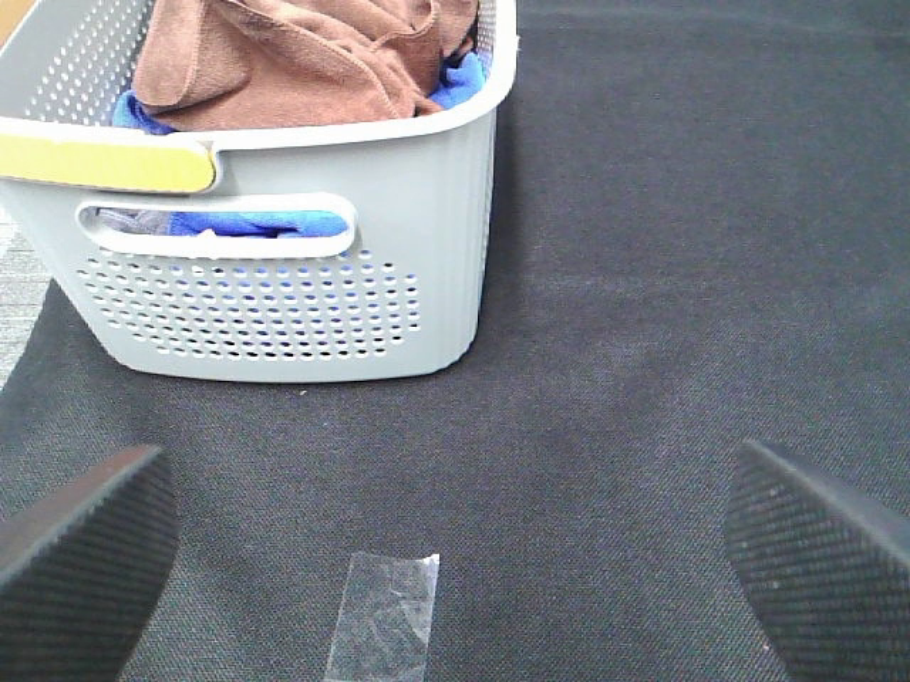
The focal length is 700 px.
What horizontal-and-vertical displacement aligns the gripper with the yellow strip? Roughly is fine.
5 in left, then 1 in up

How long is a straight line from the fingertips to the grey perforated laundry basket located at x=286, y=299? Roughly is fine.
10 in

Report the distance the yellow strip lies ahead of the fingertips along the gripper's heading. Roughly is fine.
7 in

